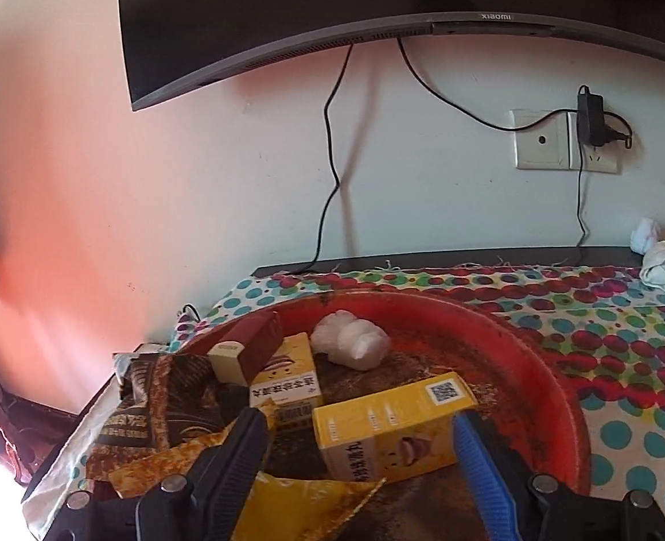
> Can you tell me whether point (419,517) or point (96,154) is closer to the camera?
Point (419,517)
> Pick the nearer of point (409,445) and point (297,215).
Point (409,445)
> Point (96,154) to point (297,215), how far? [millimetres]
~451 mm
